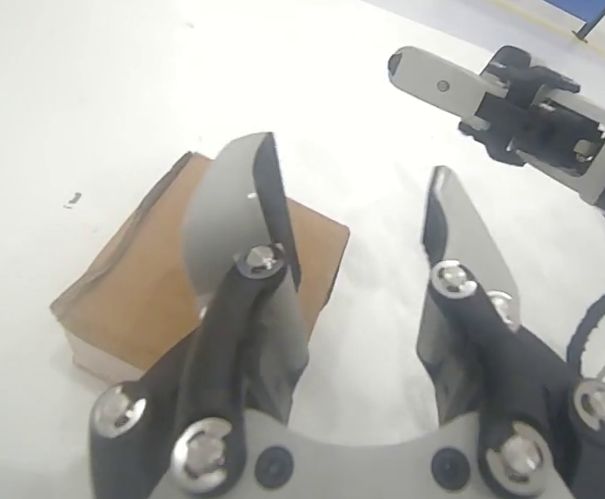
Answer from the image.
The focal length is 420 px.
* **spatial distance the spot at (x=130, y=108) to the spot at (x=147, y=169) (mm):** 56
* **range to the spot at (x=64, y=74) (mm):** 291
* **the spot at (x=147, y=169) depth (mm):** 276
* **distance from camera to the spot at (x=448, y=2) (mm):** 2469
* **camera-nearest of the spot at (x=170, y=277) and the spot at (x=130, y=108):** spot at (x=170, y=277)
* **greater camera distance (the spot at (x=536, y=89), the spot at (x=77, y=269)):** spot at (x=77, y=269)
